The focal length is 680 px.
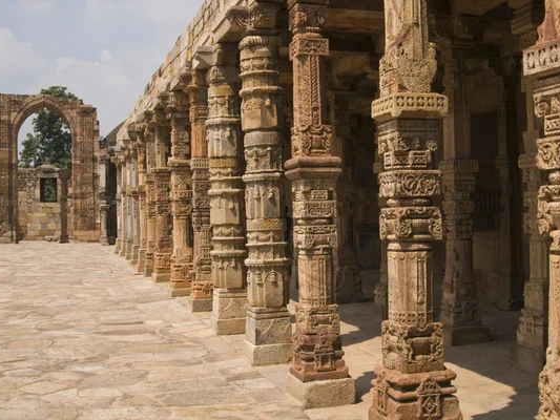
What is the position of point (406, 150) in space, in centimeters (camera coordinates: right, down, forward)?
(96, -45, 517)

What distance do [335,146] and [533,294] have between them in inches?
254

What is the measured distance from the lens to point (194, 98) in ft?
40.0

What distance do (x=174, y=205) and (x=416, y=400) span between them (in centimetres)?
1012

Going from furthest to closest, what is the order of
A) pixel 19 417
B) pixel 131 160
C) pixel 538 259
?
1. pixel 131 160
2. pixel 538 259
3. pixel 19 417

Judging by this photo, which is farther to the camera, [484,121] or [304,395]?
[484,121]

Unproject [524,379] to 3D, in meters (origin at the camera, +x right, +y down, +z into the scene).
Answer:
(2.65, 1.84, 7.31)

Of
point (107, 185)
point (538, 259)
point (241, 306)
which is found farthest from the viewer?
point (107, 185)

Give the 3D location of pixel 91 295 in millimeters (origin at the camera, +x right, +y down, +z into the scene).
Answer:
(-4263, 1941, 15440)

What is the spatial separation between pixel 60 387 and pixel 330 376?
3064mm

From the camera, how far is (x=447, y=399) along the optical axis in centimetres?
526

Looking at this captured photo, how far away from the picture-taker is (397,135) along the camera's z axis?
514cm

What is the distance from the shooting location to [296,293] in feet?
47.8

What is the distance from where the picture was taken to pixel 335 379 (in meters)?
6.77

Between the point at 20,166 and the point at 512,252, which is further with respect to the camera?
the point at 20,166

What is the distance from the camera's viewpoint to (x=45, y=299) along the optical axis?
580 inches

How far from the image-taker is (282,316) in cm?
865

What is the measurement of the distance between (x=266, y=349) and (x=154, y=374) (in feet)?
4.52

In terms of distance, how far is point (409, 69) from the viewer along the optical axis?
5131mm

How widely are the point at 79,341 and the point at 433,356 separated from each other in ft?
21.3

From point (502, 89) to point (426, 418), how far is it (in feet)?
27.5

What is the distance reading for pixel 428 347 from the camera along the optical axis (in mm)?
5261

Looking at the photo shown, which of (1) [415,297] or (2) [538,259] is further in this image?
(2) [538,259]
